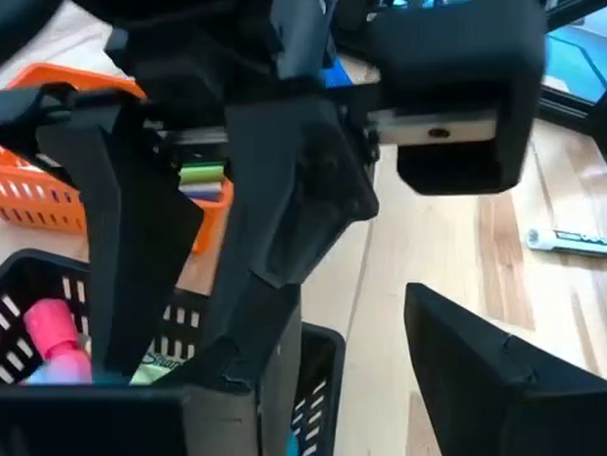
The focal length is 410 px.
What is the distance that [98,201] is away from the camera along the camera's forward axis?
12.9 centimetres

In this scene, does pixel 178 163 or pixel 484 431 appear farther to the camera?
pixel 178 163

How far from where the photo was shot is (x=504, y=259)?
33.1 cm

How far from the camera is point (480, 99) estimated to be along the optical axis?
10.2 cm

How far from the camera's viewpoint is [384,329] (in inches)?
10.30

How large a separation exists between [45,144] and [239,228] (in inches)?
2.95

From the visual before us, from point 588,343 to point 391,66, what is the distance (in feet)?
0.968

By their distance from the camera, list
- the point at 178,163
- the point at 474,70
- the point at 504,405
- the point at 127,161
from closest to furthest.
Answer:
1. the point at 504,405
2. the point at 474,70
3. the point at 127,161
4. the point at 178,163

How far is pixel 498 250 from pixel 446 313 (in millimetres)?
286

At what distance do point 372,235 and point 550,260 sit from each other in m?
0.160

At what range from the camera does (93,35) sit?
448mm

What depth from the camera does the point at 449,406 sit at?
0.078 metres

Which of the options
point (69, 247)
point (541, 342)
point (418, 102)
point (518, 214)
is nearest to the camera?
point (418, 102)

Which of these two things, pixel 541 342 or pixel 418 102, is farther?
pixel 541 342

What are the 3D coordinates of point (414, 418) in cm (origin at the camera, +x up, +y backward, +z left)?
(-10.6, -22.5, -6.1)

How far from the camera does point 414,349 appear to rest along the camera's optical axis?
0.097m

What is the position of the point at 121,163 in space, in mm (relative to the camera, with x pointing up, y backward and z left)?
(20, -129, 56)

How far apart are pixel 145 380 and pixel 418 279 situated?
0.193 m

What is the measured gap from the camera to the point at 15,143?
5.86 inches

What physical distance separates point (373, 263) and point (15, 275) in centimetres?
21.2

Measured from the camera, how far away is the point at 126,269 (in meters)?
0.126

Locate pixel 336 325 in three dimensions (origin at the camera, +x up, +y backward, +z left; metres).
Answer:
(-0.061, -0.257, -0.021)
